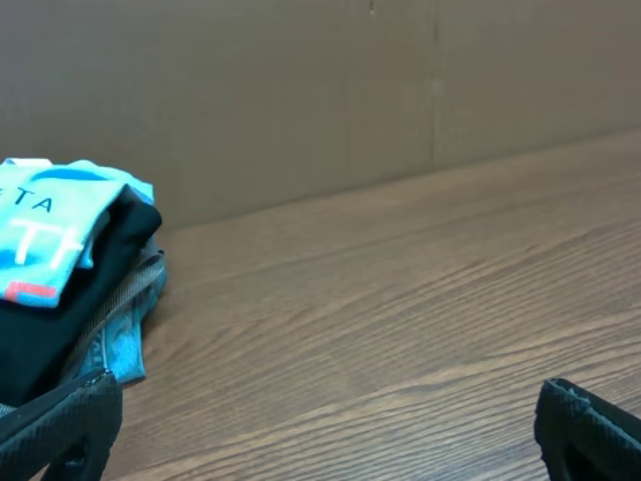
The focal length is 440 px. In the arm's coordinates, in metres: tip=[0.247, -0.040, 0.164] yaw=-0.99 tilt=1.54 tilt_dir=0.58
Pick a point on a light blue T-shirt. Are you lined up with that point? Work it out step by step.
Light blue T-shirt: at (2, 222)
Where the gripper would land if it went straight down: below the picture
Offset right in the picture ≈ -0.222 m
Offset up in the picture ≈ 0.190 m
Picture right, in the arm's axes = (cos(yaw), sin(yaw)) = (cos(-0.99), sin(-0.99)) = (0.549, -0.836)
Picture up, in the arm's axes = (-sin(yaw), cos(yaw)) = (0.836, 0.549)
Move = offset right × picture right + offset up × picture up = -0.222 × (0.549, -0.836) + 0.190 × (0.836, 0.549) = (0.037, 0.290) m
Target = tip + move = (0.247, -0.040) + (0.037, 0.290) = (0.284, 0.250) m
Length of the move = √(0.037² + 0.290²) = 0.292 m
Lined up (within 0.02 m)? 0.292 ≥ 0.02, so no
